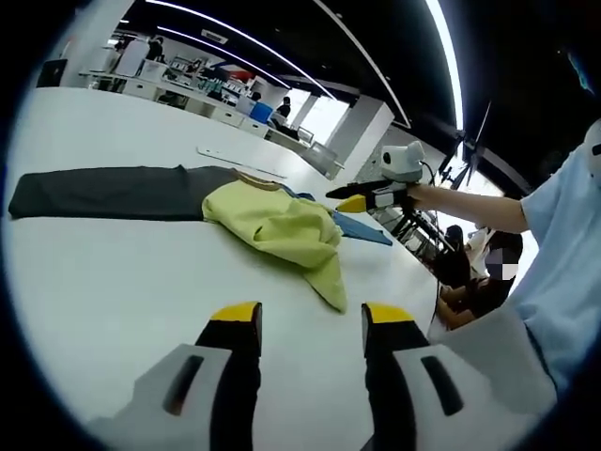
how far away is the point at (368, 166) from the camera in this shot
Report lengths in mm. 4840 millimeters
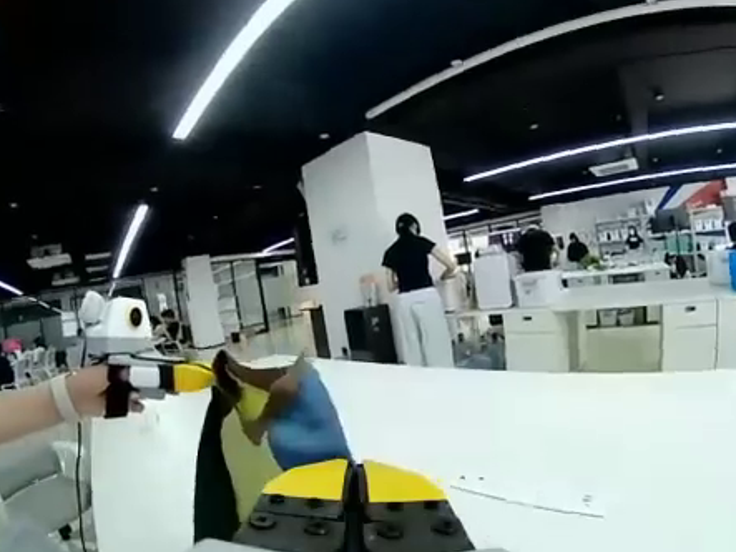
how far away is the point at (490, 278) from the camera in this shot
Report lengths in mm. 2459 millimeters
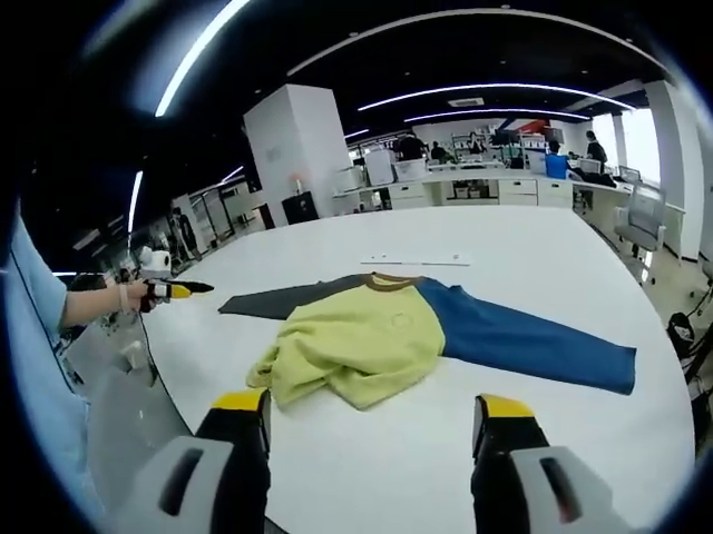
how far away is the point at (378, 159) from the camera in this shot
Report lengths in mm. 2301 millimeters
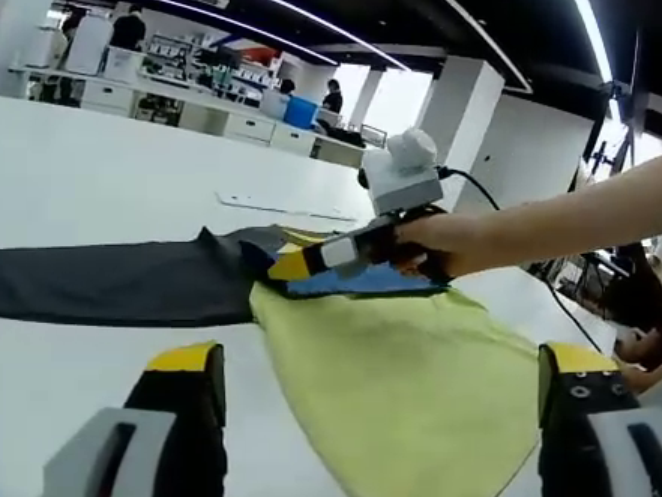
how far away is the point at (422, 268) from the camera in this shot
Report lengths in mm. 304 millimeters
